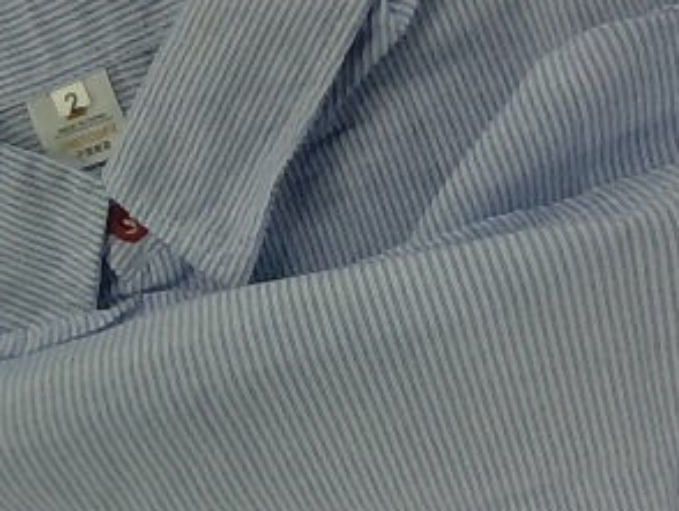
Prompt: Tell me if the point at (x=446, y=63) is beyond 5 inches from the camera.
Response: yes

Prompt: How much is the distance from the point at (x=5, y=126) to the point at (x=91, y=12)?
Response: ~1.6 inches

Prompt: The point at (x=5, y=126) is how far from the camera?
Response: ~11.4 inches

Prompt: Guess how far the point at (x=324, y=72) is from the lens.
Response: ~10.7 inches

Prompt: Distance of the point at (x=391, y=220) from the lens?
Response: ~11.0 inches

